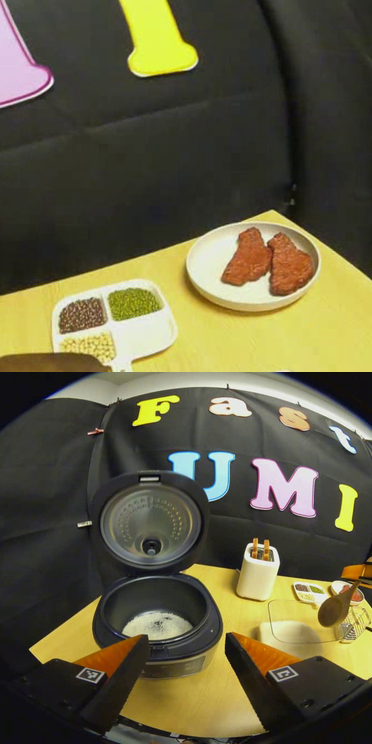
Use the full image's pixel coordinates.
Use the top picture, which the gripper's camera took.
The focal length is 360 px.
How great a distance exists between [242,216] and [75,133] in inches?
18.76

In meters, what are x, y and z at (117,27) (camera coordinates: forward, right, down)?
(0.621, -0.093, -0.343)

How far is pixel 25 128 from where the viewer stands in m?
0.555

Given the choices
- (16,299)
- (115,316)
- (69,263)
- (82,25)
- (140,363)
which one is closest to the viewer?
(140,363)

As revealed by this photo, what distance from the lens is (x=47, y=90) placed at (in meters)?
0.566

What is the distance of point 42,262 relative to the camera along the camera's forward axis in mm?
622

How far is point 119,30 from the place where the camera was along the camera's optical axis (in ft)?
2.048

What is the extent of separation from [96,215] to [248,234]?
0.294 meters

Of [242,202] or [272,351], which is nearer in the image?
[272,351]

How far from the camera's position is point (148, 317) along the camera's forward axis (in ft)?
1.435

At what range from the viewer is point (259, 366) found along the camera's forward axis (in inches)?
14.27

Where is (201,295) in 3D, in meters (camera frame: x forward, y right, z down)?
(0.492, 0.033, 0.170)

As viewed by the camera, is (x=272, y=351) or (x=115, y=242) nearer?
(x=272, y=351)

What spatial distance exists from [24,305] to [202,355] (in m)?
0.300

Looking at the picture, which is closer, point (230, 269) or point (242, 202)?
point (230, 269)

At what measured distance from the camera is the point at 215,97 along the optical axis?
0.768 m

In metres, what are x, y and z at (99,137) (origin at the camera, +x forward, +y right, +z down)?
(0.634, -0.155, -0.102)

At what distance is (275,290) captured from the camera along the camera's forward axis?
0.464 m

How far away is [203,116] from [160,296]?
0.446 meters

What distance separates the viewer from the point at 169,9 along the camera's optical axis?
0.677m

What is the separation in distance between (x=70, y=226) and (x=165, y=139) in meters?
0.275

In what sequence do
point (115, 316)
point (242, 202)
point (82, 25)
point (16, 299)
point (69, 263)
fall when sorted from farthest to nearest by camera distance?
point (242, 202), point (69, 263), point (82, 25), point (16, 299), point (115, 316)

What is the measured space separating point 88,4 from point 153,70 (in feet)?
0.613
